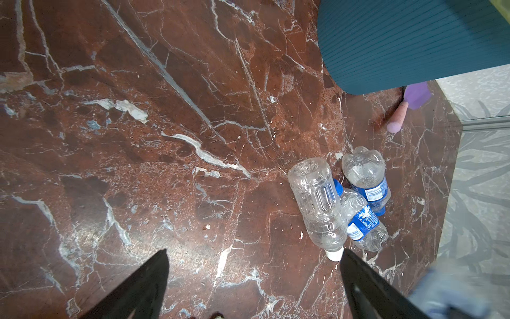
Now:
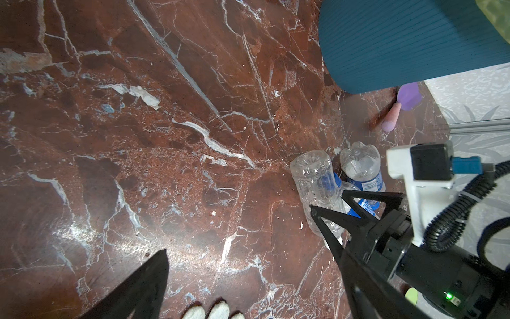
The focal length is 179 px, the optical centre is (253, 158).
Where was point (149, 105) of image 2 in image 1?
[137, 119]
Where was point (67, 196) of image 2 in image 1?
[53, 217]
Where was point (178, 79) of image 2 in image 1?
[167, 90]
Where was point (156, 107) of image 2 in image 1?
[144, 120]
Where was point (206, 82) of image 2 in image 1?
[197, 92]
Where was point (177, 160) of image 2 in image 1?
[167, 174]
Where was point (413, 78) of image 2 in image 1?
[420, 78]
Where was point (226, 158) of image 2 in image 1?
[219, 169]
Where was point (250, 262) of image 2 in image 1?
[247, 275]
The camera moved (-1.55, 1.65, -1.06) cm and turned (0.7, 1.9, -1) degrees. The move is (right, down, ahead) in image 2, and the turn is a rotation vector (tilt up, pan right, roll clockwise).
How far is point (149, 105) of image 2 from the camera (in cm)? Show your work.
Same point in image 1: (137, 119)
Lens distortion: small
Without the rotation = (137, 119) rotated by (-0.7, -1.9, 1) degrees = (129, 118)
Parallax in x = 129 - 149 = -20 px
Pixels from centre = 129 - 253 = -124 px
Depth = (focal length × move right - pixels from centre × move ahead) / parallax = (179 × (-1.55) - (-124) × (-1.06)) / (-20) = (-277.45 - 131.44) / (-20) = -408.89 / (-20) = 20.4 cm
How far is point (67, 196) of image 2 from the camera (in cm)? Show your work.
Same point in image 1: (53, 217)
Lens distortion: small
Without the rotation = (53, 217) rotated by (-0.7, -1.9, 1) degrees = (37, 218)
Parallax in x = 37 - 67 = -30 px
Pixels from centre = 37 - 253 = -216 px
Depth = (focal length × move right - pixels from centre × move ahead) / parallax = (179 × (-1.55) - (-216) × (-1.06)) / (-30) = (-277.45 - 228.96) / (-30) = -506.41 / (-30) = 16.9 cm
